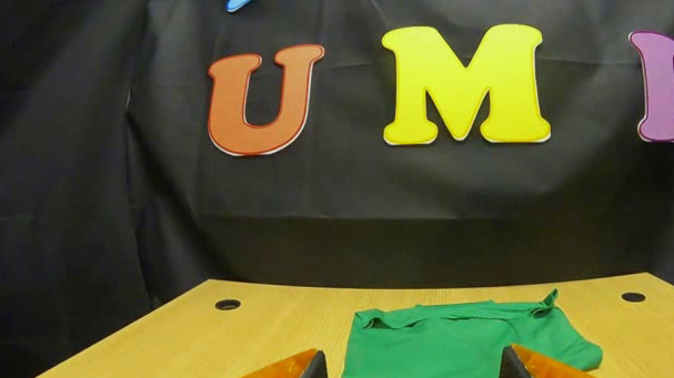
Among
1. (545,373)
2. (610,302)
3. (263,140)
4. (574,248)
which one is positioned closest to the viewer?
(545,373)

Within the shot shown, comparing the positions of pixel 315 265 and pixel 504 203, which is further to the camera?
pixel 315 265

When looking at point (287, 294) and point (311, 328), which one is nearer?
point (311, 328)

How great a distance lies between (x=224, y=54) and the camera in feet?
2.686

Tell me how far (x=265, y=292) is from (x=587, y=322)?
625 millimetres

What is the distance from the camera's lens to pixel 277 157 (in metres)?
0.782

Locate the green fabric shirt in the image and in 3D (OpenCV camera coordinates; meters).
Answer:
(455,345), at (0.156, 0.248, 0.429)

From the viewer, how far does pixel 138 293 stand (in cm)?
81.6

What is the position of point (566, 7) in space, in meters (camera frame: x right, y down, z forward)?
(0.491, -0.499, 0.590)

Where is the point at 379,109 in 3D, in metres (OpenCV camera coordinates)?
(0.083, -0.191, 0.727)

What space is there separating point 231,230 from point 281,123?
296 millimetres

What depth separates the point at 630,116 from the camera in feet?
1.747

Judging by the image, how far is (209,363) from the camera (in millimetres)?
436

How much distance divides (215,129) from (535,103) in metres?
0.713

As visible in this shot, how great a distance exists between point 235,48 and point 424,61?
0.469 m

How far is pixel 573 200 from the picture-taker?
23.31 inches

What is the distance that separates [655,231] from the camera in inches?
20.71

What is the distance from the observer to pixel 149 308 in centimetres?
83.1
